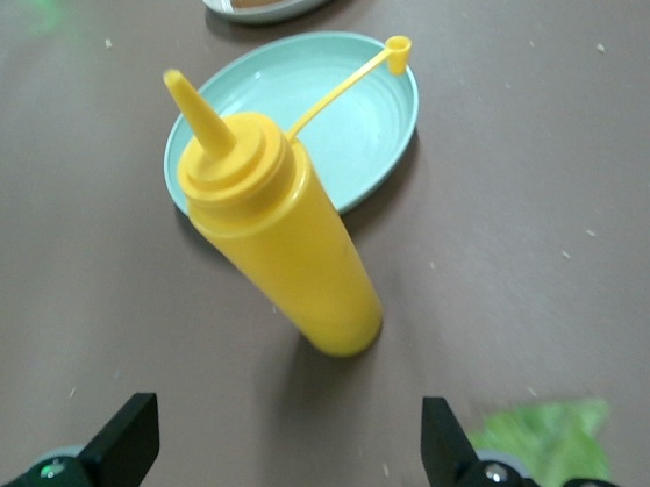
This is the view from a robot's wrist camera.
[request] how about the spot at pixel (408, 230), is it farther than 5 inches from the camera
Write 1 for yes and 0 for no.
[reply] 1
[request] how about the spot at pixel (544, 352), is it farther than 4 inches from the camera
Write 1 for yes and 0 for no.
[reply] 1
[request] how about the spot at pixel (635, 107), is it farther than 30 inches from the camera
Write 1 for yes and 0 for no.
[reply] 0
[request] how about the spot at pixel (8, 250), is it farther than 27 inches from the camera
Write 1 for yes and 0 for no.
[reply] 0
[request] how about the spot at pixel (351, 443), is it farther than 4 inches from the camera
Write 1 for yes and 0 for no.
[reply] 1
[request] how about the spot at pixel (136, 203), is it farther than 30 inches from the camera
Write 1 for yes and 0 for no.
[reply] 0
